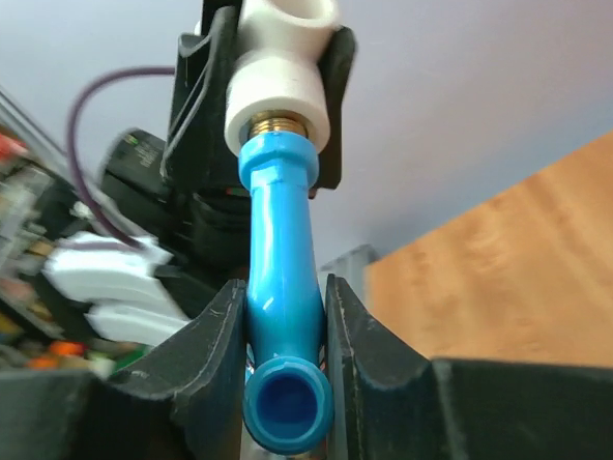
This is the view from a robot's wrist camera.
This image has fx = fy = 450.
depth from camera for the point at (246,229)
28.3 cm.
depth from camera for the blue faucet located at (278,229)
13.2 cm.
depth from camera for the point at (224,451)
8.3 cm.
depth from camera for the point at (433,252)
60.4 cm.
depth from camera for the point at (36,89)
63.1 cm.
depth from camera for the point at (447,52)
57.9 cm.
